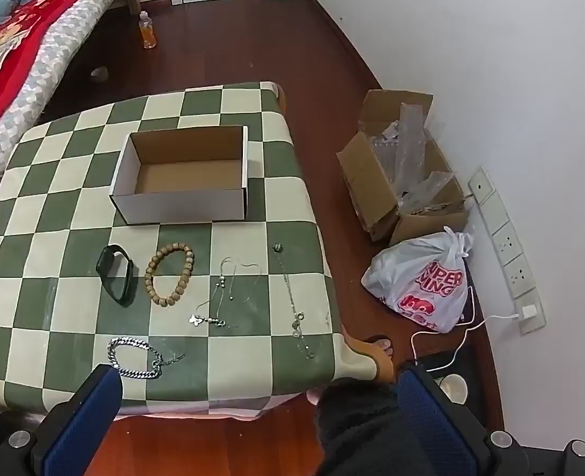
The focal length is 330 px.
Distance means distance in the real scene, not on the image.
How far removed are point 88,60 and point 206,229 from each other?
1728 millimetres

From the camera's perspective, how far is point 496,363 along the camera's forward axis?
73.9 cm

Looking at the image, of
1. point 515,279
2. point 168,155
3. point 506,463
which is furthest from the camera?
point 515,279

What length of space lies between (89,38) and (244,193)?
83.30 inches

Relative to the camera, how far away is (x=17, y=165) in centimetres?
47.8

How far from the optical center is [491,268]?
0.77 meters

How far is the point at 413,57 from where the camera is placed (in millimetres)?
1004

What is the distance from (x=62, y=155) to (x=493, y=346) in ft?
3.65

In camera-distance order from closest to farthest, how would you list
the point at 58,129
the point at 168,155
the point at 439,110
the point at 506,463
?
the point at 506,463 < the point at 168,155 < the point at 58,129 < the point at 439,110

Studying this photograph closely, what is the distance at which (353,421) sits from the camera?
39.6 cm

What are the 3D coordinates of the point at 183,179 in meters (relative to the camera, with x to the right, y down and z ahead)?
(-0.165, -0.092, 0.483)

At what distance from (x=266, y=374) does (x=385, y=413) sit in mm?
160

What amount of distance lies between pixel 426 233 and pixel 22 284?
35.61 inches

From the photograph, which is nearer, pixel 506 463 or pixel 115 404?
pixel 506 463

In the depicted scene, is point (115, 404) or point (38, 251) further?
point (38, 251)

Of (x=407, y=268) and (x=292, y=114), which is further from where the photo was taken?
(x=292, y=114)

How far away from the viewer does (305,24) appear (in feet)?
5.67

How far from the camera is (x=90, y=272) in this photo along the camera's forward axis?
1.288 ft

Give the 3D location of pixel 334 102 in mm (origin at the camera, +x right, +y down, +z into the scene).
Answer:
(189, -581, 1328)

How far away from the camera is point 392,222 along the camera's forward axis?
85.8cm

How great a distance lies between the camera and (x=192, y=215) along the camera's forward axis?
433 millimetres

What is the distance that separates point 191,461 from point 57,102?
5.367ft

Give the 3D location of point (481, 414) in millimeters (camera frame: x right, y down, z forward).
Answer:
(556, 475, 730)
